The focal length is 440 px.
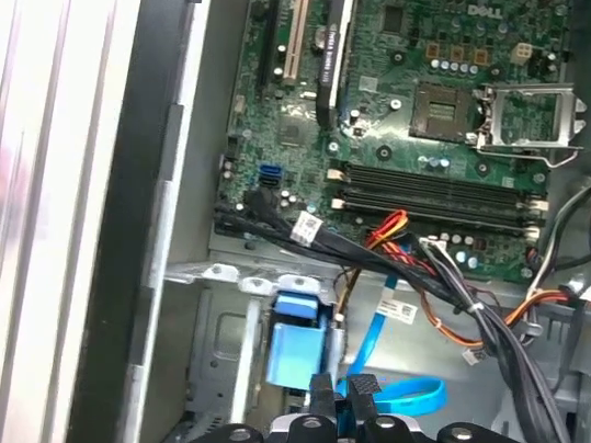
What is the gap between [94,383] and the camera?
0.174 metres

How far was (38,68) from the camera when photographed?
0.371 m

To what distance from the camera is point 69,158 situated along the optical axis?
365mm

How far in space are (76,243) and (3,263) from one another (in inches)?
2.46

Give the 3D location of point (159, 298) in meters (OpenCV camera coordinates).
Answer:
(-0.056, 0.032, 0.183)

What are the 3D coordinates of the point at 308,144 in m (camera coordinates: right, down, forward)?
(0.010, -0.059, 0.334)

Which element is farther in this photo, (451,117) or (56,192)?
(56,192)

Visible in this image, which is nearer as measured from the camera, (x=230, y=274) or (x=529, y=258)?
(x=230, y=274)

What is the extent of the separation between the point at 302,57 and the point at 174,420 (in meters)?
0.283

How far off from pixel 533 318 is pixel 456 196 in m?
0.101

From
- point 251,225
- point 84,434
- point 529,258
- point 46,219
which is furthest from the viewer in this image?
point 46,219

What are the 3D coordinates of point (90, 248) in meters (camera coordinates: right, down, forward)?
(-0.167, 0.022, 0.361)

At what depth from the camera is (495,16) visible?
33.1cm

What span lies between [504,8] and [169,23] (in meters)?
0.276

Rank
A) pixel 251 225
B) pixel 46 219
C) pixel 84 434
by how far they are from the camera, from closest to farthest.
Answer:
pixel 84 434 < pixel 251 225 < pixel 46 219

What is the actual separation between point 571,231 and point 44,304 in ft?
1.395

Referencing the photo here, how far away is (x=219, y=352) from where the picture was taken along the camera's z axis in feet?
1.125

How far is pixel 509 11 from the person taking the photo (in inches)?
13.03

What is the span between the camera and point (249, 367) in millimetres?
190

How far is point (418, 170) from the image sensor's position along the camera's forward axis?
329 mm

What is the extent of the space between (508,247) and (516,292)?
36mm

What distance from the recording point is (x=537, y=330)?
286mm

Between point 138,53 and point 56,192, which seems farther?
point 56,192
